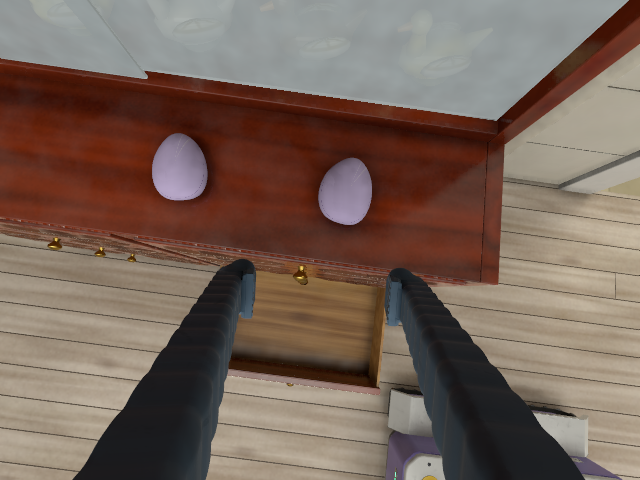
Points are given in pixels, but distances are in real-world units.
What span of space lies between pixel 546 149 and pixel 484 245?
0.719 m

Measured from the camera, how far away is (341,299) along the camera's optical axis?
100.7cm

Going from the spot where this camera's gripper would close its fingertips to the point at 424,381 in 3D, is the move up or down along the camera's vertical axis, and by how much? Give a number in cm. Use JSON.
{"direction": "down", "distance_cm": 2.0}

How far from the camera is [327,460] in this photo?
39.51 inches

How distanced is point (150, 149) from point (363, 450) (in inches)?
40.69

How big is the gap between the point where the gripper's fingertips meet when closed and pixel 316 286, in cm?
71.8

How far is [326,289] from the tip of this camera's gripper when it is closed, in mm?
719

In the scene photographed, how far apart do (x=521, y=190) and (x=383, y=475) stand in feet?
3.479

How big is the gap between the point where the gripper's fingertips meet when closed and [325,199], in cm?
14.8

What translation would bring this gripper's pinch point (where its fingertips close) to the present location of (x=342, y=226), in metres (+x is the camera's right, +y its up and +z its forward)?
(0.030, 0.064, 0.137)

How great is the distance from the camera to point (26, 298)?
1.048 m

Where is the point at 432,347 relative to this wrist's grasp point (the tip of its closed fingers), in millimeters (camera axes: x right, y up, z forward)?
(49, -1, -157)

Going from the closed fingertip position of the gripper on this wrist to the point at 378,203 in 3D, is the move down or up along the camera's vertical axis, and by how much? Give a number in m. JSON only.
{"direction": "up", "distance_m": 0.096}

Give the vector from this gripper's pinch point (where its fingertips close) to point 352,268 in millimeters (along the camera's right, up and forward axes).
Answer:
(45, 6, 158)

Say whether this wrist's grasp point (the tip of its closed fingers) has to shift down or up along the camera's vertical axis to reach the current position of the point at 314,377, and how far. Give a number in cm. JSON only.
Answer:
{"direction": "down", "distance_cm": 32.2}

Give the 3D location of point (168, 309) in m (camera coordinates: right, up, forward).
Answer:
(-0.495, -0.227, 1.058)

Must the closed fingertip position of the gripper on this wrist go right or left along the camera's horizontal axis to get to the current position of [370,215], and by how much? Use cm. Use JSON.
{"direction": "right", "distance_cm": 6.8}

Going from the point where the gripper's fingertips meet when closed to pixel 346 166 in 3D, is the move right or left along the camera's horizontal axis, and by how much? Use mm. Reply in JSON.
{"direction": "right", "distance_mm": 33}

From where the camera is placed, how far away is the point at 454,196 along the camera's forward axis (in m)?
0.448

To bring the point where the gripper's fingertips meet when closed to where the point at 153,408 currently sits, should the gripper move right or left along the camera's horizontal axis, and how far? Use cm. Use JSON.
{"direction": "left", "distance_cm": 4.5}
